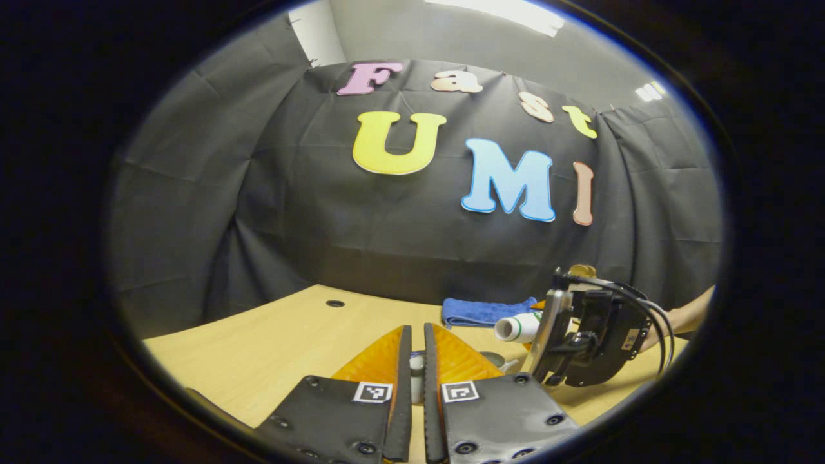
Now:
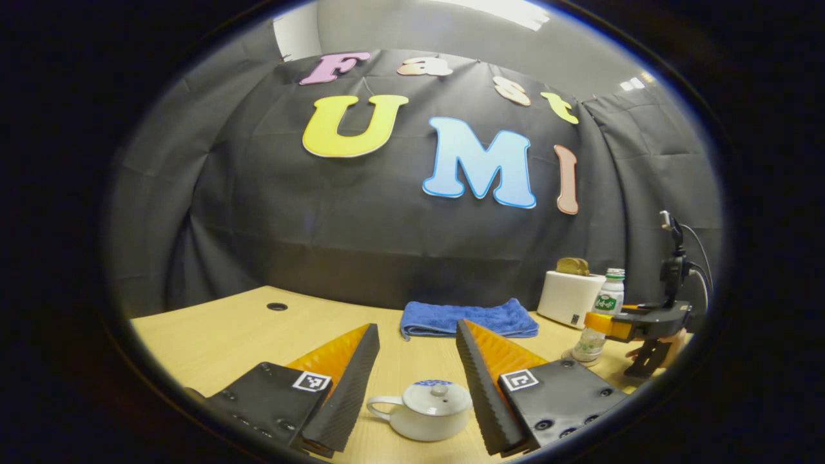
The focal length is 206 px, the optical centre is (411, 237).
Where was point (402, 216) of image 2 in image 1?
[444, 227]
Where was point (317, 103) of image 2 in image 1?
[361, 117]
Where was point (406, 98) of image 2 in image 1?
[444, 117]
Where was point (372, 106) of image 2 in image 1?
[414, 124]
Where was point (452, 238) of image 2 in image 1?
[485, 246]
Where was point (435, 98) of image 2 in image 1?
[469, 116]
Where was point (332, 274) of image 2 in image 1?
[383, 274]
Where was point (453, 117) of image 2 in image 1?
[486, 138]
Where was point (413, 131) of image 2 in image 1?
[452, 151]
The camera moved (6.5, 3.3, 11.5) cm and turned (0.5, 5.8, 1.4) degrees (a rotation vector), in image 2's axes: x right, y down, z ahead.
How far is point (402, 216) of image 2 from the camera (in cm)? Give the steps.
In image 1: (444, 227)
Lens distortion: small
Without the rotation = (444, 227) rotated by (-0.5, -5.8, -1.4) degrees = (423, 228)
Parallax in x = 423 - 402 = 21 px
Pixels from centre = 423 - 411 = 12 px
Depth = (focal length × move right - pixels from centre × move ahead) / parallax = (206 × 6.5 - 12 × 11.5) / 21 = (1339 - 138) / 21 = 1201 / 21 = 57.2 cm
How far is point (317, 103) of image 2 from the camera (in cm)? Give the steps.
In image 1: (361, 117)
Lens distortion: too large to triangulate
Depth ≈ 56.9 cm
